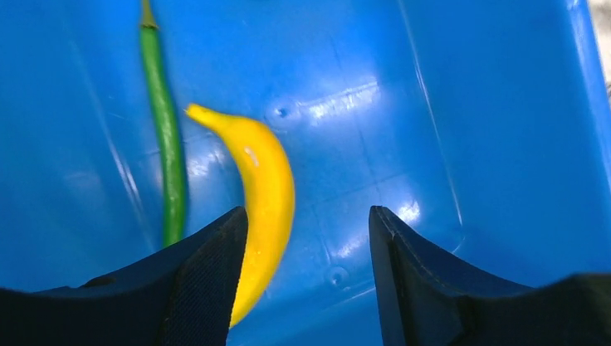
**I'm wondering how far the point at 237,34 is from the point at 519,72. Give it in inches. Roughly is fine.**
About 8 inches.

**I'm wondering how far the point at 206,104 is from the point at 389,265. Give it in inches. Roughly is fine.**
About 8 inches.

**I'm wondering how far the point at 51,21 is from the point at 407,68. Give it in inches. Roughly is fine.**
About 10 inches.

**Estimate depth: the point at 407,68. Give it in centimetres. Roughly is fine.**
29 centimetres or so.

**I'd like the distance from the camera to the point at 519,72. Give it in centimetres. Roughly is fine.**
Around 21 centimetres.

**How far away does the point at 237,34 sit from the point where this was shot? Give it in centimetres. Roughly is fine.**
Close to 26 centimetres.

